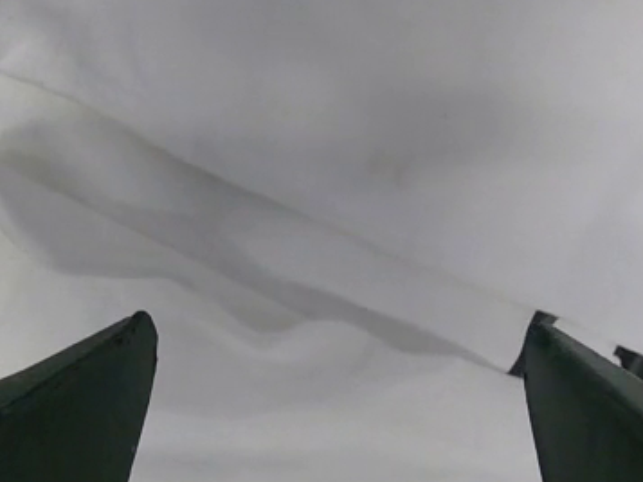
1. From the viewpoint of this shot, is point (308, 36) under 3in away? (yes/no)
No
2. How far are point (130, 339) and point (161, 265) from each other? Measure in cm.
7.8cm
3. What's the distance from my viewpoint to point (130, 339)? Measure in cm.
13.8cm
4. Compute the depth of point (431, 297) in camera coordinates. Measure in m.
0.244m
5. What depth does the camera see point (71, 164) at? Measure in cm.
19.5cm
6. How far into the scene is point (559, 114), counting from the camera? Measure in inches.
9.0in
